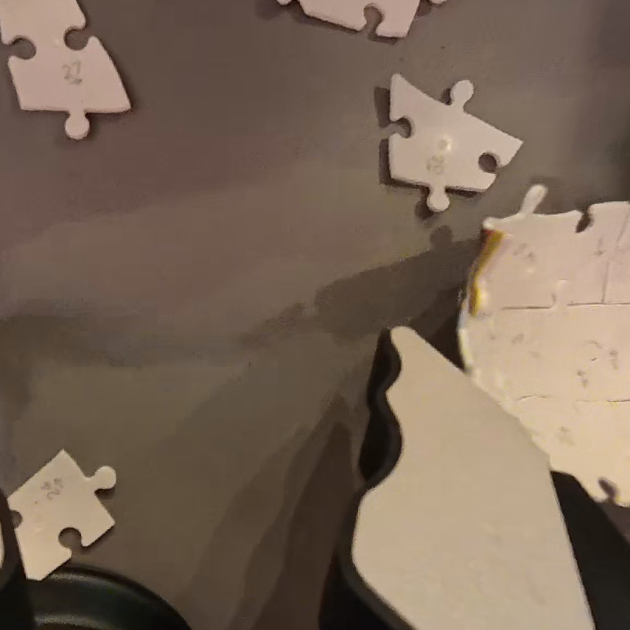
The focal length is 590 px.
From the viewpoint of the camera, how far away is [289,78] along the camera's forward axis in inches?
6.40

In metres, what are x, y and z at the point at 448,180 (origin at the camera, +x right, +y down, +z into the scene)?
(0.032, -0.035, 0.177)

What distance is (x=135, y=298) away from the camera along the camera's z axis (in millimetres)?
145

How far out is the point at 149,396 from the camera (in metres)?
0.146

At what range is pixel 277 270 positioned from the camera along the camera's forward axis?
0.525 feet

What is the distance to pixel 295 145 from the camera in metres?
0.163

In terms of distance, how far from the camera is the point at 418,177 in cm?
17.4

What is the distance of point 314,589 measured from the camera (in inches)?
6.37

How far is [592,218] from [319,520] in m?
0.106

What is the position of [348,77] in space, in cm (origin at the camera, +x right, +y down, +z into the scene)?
(0.6, -6.1, 16.9)

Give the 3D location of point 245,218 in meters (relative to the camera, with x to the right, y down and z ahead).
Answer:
(-0.020, -0.024, 0.157)

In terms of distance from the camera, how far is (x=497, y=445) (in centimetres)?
9.7

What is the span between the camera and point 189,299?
0.494 feet
